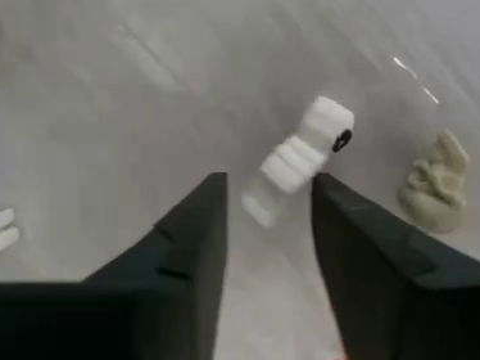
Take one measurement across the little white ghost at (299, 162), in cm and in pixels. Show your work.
Physical span: about 1.2 cm
Opposite edges: (278, 144), (315, 176)
Apparent span = sqrt((315 - 278)^2 + (176 - 144)^2) = 49 px
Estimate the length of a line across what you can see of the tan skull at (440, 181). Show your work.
Physical span: about 1.4 cm
Opposite edges: (405, 180), (465, 183)
Apparent span = sqrt((465 - 405)^2 + (183 - 180)^2) = 60 px
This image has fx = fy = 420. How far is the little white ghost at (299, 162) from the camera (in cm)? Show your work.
Depth = focal length * physical span / apparent span = 420 * 1.2 / 49 = 10.3 cm
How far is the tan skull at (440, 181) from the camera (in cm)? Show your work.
Depth = focal length * physical span / apparent span = 420 * 1.4 / 60 = 9.8 cm
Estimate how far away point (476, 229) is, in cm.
10.8
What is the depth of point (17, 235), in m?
0.129
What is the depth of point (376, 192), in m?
0.111
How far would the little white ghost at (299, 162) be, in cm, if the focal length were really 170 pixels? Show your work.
Depth = focal length * physical span / apparent span = 170 * 1.2 / 49 = 4.2 cm
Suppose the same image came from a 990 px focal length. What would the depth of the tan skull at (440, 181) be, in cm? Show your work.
Depth = focal length * physical span / apparent span = 990 * 1.4 / 60 = 23.1 cm
